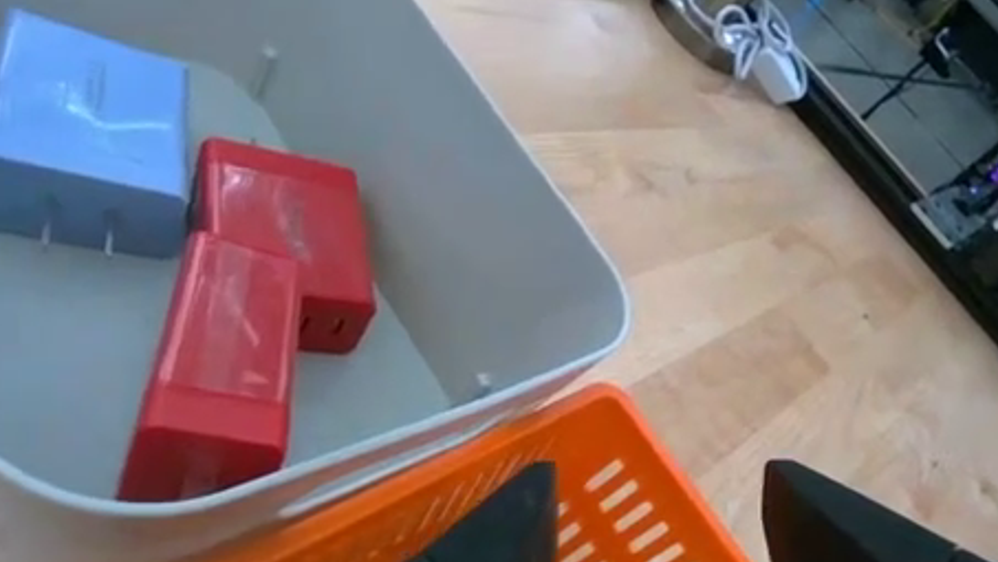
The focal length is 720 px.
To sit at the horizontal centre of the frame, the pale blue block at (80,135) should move right.
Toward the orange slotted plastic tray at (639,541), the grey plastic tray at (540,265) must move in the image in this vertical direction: down.
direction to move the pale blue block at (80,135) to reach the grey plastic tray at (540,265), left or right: right
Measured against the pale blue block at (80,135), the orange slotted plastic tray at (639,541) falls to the right in the image.
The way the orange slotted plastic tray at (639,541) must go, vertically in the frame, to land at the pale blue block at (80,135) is up.
